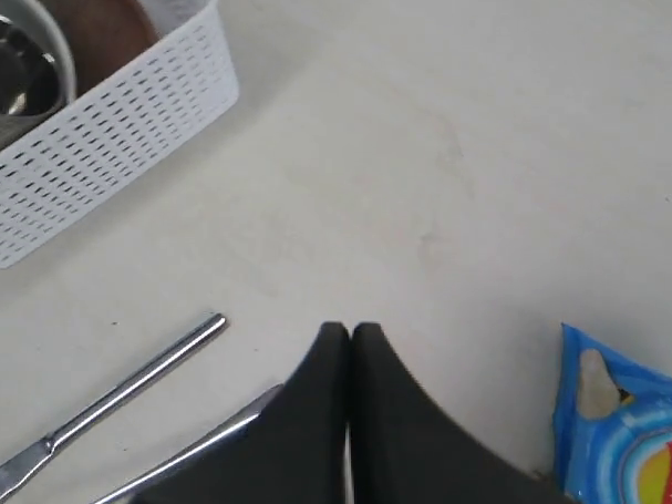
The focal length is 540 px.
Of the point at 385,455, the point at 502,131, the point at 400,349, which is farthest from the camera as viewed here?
the point at 502,131

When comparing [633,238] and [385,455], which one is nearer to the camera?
[385,455]

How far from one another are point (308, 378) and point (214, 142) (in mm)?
284

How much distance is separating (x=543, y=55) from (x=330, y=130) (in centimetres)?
14.6

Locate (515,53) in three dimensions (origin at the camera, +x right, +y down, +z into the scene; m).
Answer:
(0.117, -0.130, 0.353)

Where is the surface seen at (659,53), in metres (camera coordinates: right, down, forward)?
(0.206, -0.127, 0.346)

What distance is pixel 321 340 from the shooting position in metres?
0.107

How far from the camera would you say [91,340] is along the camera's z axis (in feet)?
1.042

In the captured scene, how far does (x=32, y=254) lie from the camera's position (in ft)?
1.097

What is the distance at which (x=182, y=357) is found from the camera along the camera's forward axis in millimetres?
311

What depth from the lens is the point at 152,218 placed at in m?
0.337

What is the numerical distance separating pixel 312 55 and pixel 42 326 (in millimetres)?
237

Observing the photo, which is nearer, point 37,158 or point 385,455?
point 385,455

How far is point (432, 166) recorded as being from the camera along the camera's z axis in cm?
33.5

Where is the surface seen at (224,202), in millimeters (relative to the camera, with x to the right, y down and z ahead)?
(-69, -31, 337)

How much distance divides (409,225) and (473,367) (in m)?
0.087

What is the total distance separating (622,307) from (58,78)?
0.324 m

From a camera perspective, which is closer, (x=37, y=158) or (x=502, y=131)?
(x=37, y=158)

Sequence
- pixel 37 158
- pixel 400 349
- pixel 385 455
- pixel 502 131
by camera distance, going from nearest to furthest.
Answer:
pixel 385 455
pixel 37 158
pixel 400 349
pixel 502 131

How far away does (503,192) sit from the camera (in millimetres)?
327

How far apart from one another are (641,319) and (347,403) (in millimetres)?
264

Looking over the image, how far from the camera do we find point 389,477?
0.062m

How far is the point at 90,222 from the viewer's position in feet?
1.111
